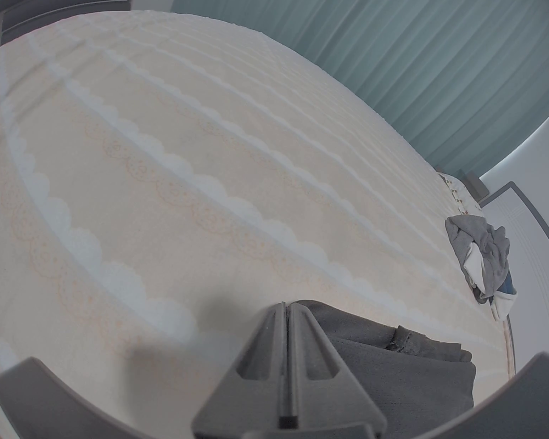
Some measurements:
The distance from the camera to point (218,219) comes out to 11.0 centimetres.
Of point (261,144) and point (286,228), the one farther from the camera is point (261,144).
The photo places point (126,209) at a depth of 8.6 centimetres.
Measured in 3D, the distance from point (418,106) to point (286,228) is 156.2 centimetres.
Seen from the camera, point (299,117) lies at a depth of 24.7 centimetres.
